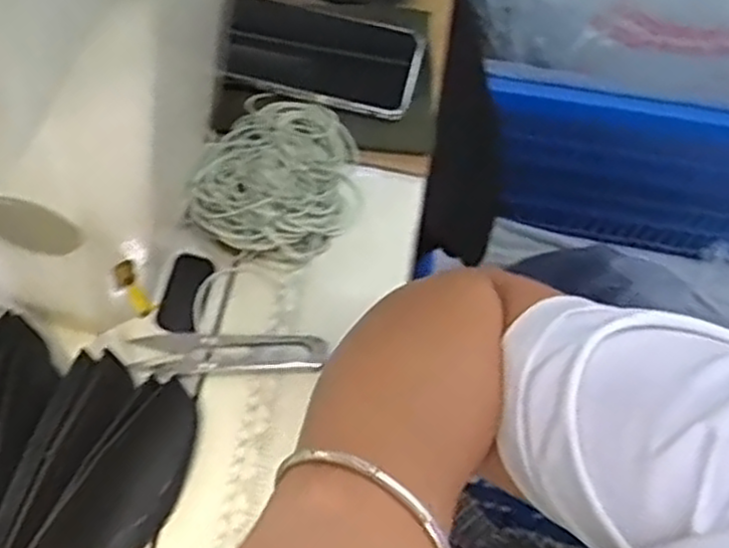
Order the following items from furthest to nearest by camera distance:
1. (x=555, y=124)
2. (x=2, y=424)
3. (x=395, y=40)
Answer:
(x=555, y=124), (x=395, y=40), (x=2, y=424)

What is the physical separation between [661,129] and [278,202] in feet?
1.769

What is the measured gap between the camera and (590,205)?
97.6 cm

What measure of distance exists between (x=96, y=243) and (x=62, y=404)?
0.391 feet

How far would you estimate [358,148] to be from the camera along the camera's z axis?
518mm

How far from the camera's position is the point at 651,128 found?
83.8 cm

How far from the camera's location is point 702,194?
0.930 meters

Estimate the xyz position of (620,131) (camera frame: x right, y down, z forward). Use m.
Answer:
(0.279, -0.160, 0.848)

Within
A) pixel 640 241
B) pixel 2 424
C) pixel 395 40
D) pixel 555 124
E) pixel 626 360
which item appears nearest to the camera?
pixel 626 360

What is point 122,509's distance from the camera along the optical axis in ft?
1.333

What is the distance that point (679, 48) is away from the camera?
76.4cm

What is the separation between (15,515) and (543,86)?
26.01 inches

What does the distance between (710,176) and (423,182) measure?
0.520 meters

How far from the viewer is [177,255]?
0.478 meters

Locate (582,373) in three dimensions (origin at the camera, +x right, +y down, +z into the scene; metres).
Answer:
(0.086, 0.038, 0.319)

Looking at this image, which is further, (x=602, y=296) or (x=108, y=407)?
(x=602, y=296)

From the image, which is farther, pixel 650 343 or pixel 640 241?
pixel 640 241

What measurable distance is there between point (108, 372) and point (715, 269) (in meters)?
0.843

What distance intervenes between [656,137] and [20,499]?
73.2 cm

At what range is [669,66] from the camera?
0.782m

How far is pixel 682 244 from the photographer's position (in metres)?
1.011

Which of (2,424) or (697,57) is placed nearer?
(2,424)

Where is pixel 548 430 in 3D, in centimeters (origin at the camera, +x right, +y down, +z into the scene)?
(7.3, 6.1, 32.3)
